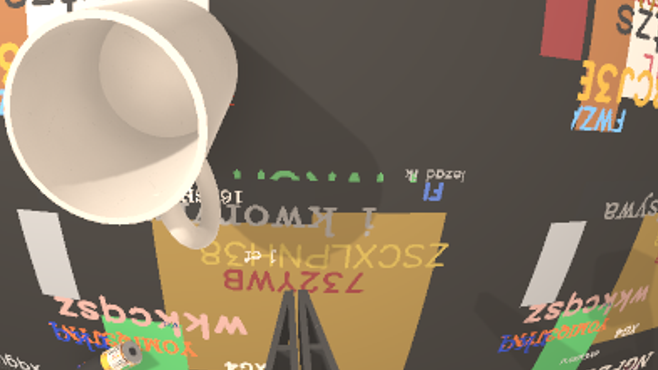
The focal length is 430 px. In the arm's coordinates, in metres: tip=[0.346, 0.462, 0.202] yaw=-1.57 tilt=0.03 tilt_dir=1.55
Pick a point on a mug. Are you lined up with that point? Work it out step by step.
Mug: at (124, 111)
Going straight down, the gripper lands at: (291, 133)
Error right in the picture: about -0.094 m
Error up in the picture: about 0.016 m
Picture right, in the arm's axes = (cos(yaw), sin(yaw)) = (cos(-1.57), sin(-1.57)) = (0.001, -1.000)
Picture up, in the arm's axes = (-sin(yaw), cos(yaw)) = (1.000, 0.001)
Move = error right * picture right + error up * picture up = -0.094 * (0.001, -1.000) + 0.016 * (1.000, 0.001) = (0.016, 0.094) m
Goal = tip + move = (0.346, 0.462) + (0.016, 0.094) = (0.362, 0.556) m
Distance to move = sqrt(0.016^2 + 0.094^2) = 0.095 m
Lined up (within 0.02 m)? 0.095 >= 0.02, so no
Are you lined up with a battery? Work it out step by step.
Battery: at (109, 364)
Going straight down, the gripper lands at: (291, 133)
Error right in the picture: about -0.144 m
Error up in the picture: about -0.182 m
Picture right, in the arm's axes = (cos(yaw), sin(yaw)) = (cos(-1.57), sin(-1.57)) = (0.001, -1.000)
Picture up, in the arm's axes = (-sin(yaw), cos(yaw)) = (1.000, 0.001)
Move = error right * picture right + error up * picture up = -0.144 * (0.001, -1.000) + (-0.182) * (1.000, 0.001) = (-0.182, 0.144) m
Goal = tip + move = (0.346, 0.462) + (-0.182, 0.144) = (0.164, 0.606) m
Distance to move = sqrt((-0.182)^2 + 0.144^2) = 0.232 m
Lined up (within 0.02 m)? 0.232 >= 0.02, so no
